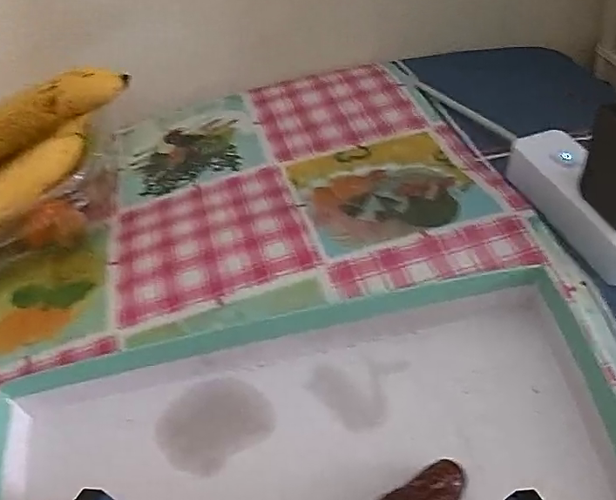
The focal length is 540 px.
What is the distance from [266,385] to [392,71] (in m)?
0.328

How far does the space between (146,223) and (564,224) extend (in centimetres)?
27.7

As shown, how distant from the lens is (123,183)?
413 millimetres

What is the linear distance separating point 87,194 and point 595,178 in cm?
31.5

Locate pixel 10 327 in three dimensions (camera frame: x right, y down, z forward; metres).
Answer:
(-0.196, 0.043, 0.310)

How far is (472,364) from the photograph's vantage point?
0.249m

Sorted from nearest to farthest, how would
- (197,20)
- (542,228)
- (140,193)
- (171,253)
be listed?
(542,228) → (171,253) → (140,193) → (197,20)

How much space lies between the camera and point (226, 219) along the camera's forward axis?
1.152 ft

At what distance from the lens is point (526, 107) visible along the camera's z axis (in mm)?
422

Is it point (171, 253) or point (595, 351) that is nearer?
point (595, 351)

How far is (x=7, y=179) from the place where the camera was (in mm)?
326

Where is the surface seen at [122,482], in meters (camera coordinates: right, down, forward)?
(-0.090, 0.109, 0.228)

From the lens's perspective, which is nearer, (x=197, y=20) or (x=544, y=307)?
(x=544, y=307)

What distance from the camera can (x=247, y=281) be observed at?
0.303 metres

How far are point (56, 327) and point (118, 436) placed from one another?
9.6cm

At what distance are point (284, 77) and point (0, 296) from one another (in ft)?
1.027

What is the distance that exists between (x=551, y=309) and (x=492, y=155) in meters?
0.165

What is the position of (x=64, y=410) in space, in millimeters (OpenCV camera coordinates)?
(-133, 83, 259)

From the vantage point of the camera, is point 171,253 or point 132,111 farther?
point 132,111

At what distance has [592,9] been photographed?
49.5cm

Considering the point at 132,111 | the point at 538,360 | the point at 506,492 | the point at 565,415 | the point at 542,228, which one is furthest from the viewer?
the point at 132,111

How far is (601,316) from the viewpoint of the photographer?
262 millimetres

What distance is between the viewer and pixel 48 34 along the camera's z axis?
0.400 metres
